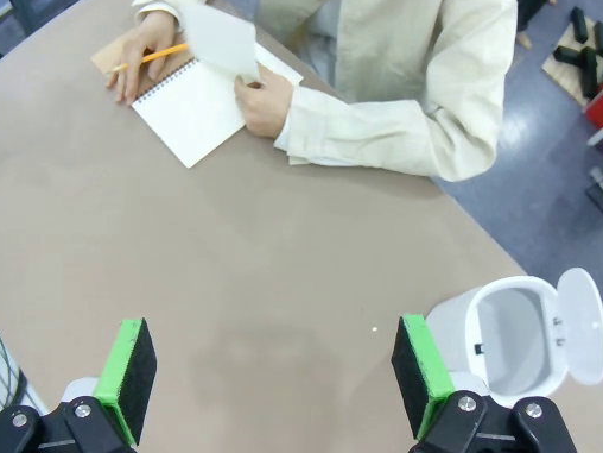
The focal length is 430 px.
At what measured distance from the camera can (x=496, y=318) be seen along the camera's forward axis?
0.500 metres

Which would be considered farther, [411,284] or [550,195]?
[550,195]

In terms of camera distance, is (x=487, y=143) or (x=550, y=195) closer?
(x=487, y=143)

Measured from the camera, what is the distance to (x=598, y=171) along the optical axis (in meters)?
1.648

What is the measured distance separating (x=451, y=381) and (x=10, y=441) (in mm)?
113

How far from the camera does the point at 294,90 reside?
52.8cm

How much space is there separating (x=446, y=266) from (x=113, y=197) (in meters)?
0.456

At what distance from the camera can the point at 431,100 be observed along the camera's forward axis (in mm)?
550

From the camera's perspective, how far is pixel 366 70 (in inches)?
25.42

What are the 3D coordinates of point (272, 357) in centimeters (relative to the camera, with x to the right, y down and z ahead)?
(-3.5, 15.6, 50.0)

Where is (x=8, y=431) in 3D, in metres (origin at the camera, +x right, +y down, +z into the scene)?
(-0.070, 0.049, 0.078)

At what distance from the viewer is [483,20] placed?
0.463 m

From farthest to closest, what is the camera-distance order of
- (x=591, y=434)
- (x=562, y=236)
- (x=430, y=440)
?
(x=562, y=236), (x=591, y=434), (x=430, y=440)

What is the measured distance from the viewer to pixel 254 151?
22.84 inches

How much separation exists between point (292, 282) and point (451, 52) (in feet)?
1.172

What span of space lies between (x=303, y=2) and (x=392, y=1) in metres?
0.181

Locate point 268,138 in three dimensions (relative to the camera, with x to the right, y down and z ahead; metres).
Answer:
(-0.045, -0.121, 0.588)

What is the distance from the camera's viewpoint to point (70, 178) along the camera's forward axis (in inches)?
21.60

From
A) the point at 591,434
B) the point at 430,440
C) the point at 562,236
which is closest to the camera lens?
the point at 430,440

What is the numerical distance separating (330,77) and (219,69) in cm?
21.8

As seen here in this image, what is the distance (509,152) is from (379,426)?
1523mm

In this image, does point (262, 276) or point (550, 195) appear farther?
point (550, 195)

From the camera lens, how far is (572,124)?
5.736 feet
